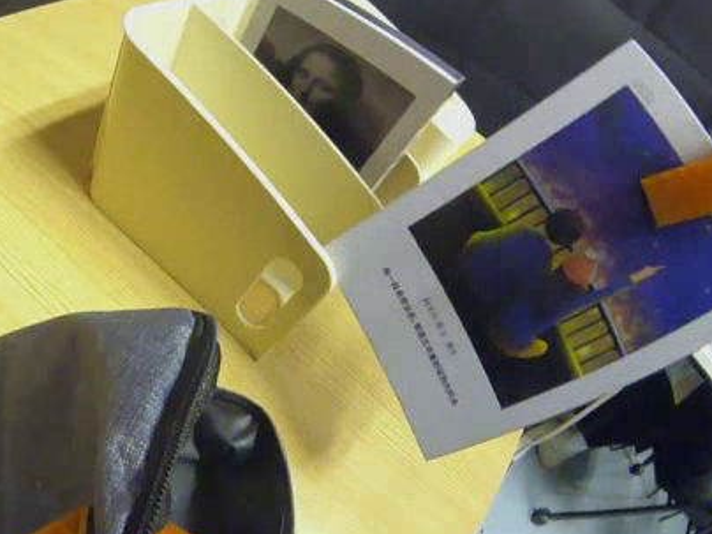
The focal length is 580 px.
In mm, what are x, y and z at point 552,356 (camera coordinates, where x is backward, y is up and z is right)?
(-304, -52, 115)

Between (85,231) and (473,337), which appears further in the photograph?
(85,231)

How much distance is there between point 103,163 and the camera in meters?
0.414

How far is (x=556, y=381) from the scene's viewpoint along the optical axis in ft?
0.996

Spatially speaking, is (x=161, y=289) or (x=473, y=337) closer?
(x=473, y=337)

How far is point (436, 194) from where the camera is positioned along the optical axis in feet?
1.056

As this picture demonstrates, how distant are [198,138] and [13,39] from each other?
39.8 cm

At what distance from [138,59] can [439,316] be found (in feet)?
0.863

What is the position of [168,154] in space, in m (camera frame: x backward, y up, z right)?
(-0.370, 0.090, -0.126)

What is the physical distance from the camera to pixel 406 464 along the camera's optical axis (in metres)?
0.469

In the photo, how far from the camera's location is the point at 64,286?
1.253 ft

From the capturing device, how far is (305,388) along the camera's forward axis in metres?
0.454

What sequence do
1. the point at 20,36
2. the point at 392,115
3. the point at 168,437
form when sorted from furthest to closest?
the point at 20,36 > the point at 392,115 > the point at 168,437

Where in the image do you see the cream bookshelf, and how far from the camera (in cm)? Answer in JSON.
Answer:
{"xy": [212, 177], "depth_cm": 36.0}

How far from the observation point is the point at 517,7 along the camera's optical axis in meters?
1.190

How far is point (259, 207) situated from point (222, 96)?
0.122 metres

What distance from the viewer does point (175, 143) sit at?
0.361 meters

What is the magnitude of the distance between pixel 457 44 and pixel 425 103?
1040 millimetres
